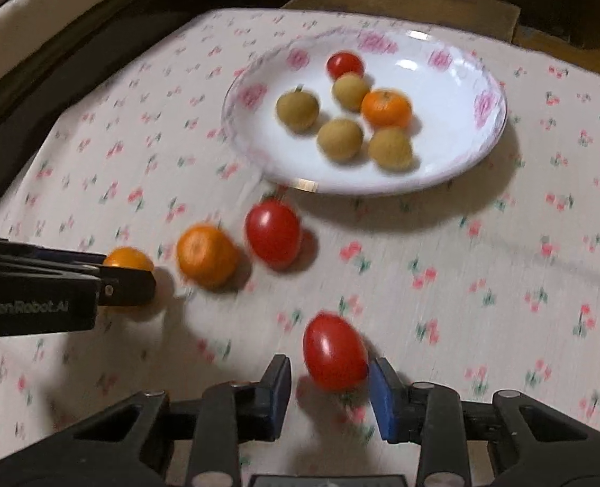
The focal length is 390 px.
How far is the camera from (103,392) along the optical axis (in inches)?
7.60

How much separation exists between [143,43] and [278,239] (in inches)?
14.15

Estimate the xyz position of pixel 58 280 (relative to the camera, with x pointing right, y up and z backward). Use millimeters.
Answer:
(-79, -10, -111)

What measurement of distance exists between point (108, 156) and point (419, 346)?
11.00 inches

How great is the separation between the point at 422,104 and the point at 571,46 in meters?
0.880

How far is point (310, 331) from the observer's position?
151mm

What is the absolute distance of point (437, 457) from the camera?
6.0 centimetres

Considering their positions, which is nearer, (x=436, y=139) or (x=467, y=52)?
(x=436, y=139)

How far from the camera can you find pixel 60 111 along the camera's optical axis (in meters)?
0.345

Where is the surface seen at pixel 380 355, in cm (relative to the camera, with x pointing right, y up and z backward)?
(3.8, -5.4, -18.2)

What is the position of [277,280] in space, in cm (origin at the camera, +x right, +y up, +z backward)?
(-1.2, -2.0, -21.4)

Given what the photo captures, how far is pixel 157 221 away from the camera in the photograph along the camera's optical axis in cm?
25.2

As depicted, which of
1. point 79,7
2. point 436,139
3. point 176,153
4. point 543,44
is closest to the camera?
point 436,139

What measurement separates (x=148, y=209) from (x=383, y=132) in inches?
6.41

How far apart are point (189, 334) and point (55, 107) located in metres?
0.306

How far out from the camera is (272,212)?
0.205m

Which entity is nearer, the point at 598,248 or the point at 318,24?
the point at 598,248

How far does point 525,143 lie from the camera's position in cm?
23.9

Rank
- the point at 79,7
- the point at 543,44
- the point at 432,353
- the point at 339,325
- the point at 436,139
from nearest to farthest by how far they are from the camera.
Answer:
the point at 339,325, the point at 432,353, the point at 436,139, the point at 79,7, the point at 543,44

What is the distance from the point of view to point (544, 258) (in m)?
0.191

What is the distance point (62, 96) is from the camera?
0.340 metres

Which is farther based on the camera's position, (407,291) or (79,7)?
(79,7)

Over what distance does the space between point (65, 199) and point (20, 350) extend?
128 mm
